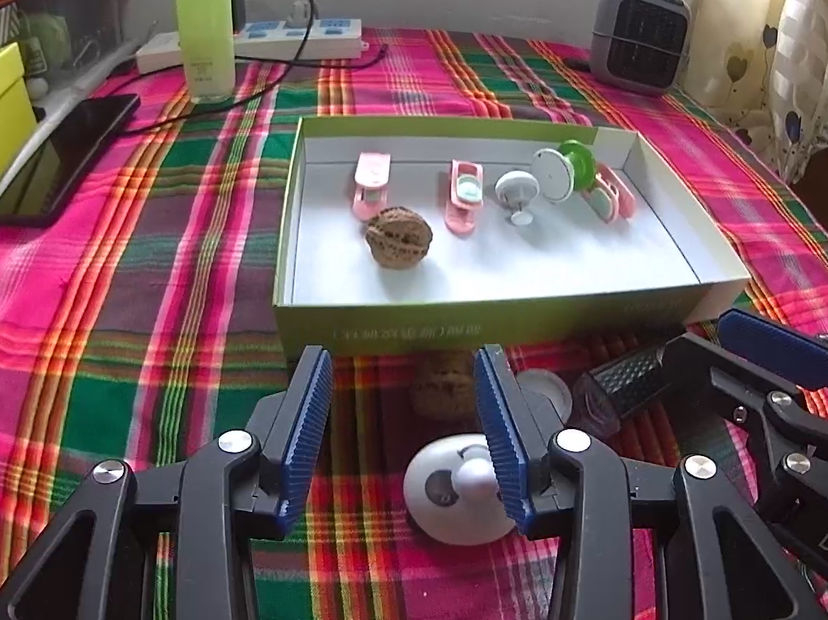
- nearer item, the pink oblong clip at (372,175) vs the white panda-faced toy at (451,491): white panda-faced toy
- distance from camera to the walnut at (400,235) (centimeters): 20.3
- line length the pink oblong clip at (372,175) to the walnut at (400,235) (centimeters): 4.7
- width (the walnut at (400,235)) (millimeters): 30
